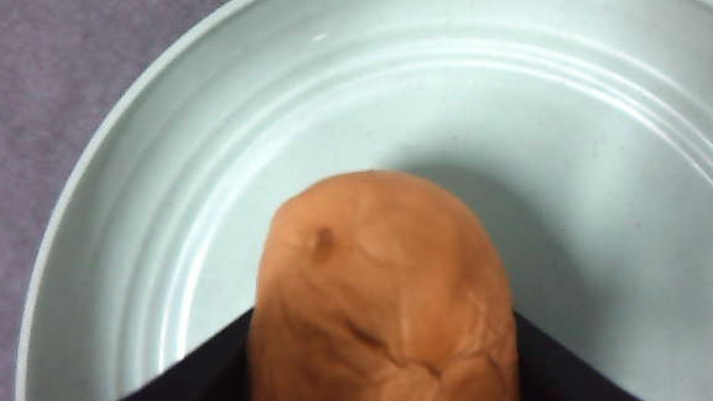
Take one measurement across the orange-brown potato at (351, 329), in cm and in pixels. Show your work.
Actual size ≈ 4.5 cm
Endpoints: (251, 329), (514, 329)
Apparent size = 514 - 251 = 263 px
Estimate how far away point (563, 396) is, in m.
0.085
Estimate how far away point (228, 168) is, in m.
0.149
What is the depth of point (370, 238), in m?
0.095
